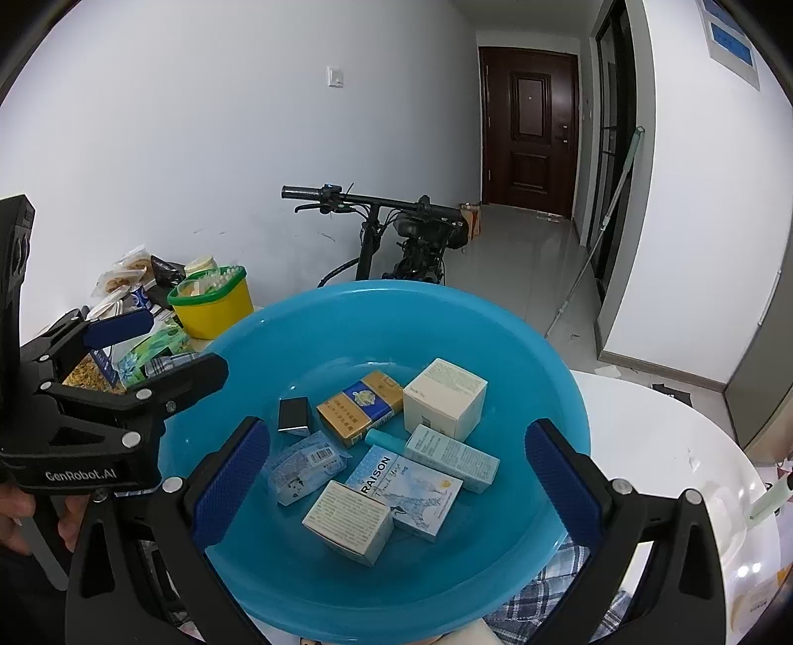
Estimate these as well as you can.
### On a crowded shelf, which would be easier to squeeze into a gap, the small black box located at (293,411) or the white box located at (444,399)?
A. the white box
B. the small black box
B. the small black box

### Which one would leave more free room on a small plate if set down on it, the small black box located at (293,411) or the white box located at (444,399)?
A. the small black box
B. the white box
A. the small black box

